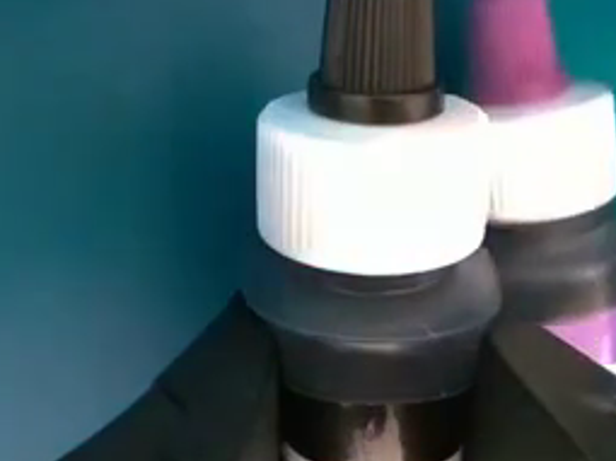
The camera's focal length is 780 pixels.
Q: Let me check the distance from pixel x=339, y=8 to pixel x=271, y=438. I need it in m.
A: It comes to 0.045 meters.
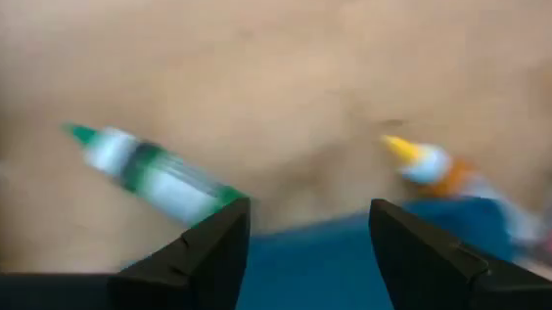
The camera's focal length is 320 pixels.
Q: Let me check the distance from pixel x=61, y=79 to pixel x=220, y=145. I need it in m.
A: It comes to 0.113 meters.
